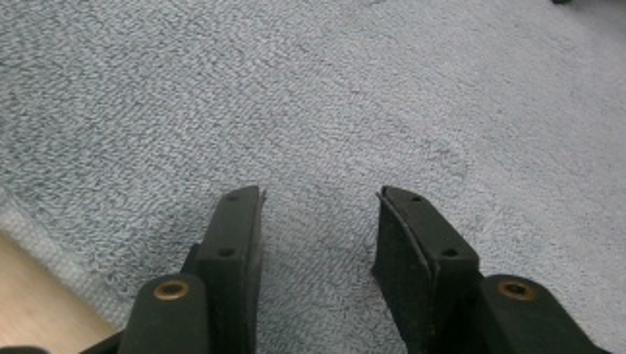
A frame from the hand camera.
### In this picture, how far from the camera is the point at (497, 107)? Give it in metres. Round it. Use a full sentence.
The point at (497, 107) sits 0.21 m from the camera.

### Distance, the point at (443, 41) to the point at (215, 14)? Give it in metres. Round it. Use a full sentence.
The vector from the point at (443, 41) to the point at (215, 14) has a length of 0.12 m.

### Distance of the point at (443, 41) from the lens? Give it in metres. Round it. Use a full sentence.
The point at (443, 41) appears at a camera distance of 0.21 m.

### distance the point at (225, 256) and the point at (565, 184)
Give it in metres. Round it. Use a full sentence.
The Euclidean distance from the point at (225, 256) to the point at (565, 184) measures 0.19 m.

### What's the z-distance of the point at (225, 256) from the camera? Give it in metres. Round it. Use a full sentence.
Relative to the camera, the point at (225, 256) sits at a depth of 0.07 m.

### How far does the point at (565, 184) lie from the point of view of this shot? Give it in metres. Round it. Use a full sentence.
Measured from the camera, the point at (565, 184) is 0.21 m away.

